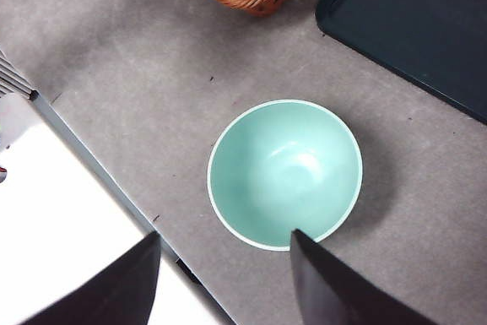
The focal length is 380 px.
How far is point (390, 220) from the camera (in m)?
0.306
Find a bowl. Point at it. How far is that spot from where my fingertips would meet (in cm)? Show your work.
Where the fingertips would meet: at (226, 243), depth ≈ 12.3 cm
Bowl: at (285, 170), depth ≈ 34.5 cm
Ahead = object depth − fingertip depth = 34.5 − 12.3 = 22.2 cm
Right of the fingertips ≈ 5.5 cm
Down from the fingertips ≈ -1.3 cm
Distance = √(ahead² + right² + down²) = √(22.2² + 5.5² + (-1.3)²) = 22.9 cm
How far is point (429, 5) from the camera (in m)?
0.349
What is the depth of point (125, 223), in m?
0.391
